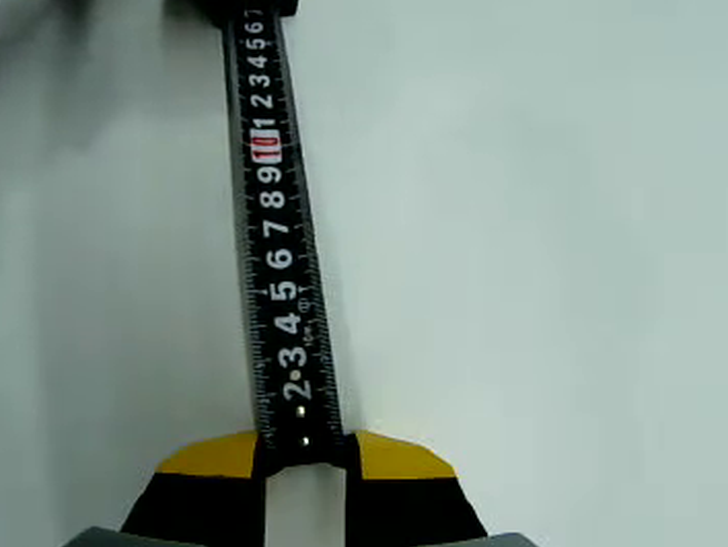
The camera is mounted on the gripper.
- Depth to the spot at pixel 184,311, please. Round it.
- 0.13 meters
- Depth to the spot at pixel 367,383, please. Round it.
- 0.13 meters
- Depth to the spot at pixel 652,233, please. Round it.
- 0.15 meters
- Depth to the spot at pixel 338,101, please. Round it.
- 0.15 meters
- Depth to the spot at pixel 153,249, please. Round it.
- 0.14 meters
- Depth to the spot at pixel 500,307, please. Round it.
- 0.14 meters
